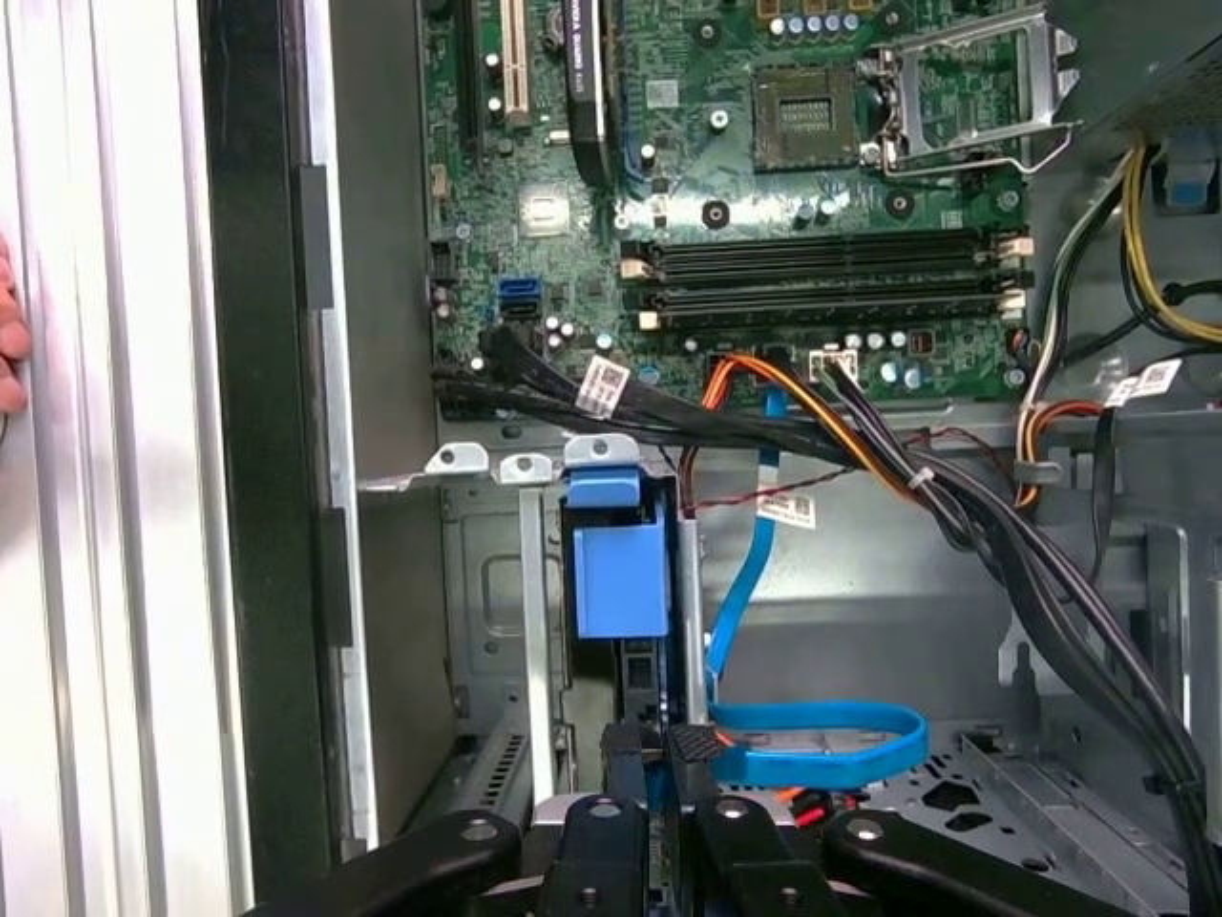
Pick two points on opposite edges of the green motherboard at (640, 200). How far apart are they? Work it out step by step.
Physical size ≈ 24.4 cm
Opposite edges: (430, 200), (1024, 200)
Apparent size = 1024 − 430 = 594 px
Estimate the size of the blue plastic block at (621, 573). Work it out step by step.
Physical size ≈ 2.6 cm
Opposite edges: (619, 526), (624, 636)
Apparent size = √((624 − 619)² + (636 − 526)²) = 110 px
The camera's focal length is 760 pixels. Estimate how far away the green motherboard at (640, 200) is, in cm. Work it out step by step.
Distance from the camera = focal length × physical size ÷ apparent size = 760 × 24.4 ÷ 594 = 31.2 cm
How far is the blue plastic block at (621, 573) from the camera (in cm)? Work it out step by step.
Distance from the camera = focal length × physical size ÷ apparent size = 760 × 2.6 ÷ 110 = 18.0 cm
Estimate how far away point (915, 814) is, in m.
0.27
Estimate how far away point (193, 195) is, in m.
0.34
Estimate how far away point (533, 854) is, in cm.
11.2
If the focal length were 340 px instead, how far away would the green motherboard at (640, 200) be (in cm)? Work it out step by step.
Distance from the camera = focal length × physical size ÷ apparent size = 340 × 24.4 ÷ 594 = 14.0 cm
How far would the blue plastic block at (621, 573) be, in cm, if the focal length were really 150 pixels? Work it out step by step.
Distance from the camera = focal length × physical size ÷ apparent size = 150 × 2.6 ÷ 110 = 3.5 cm
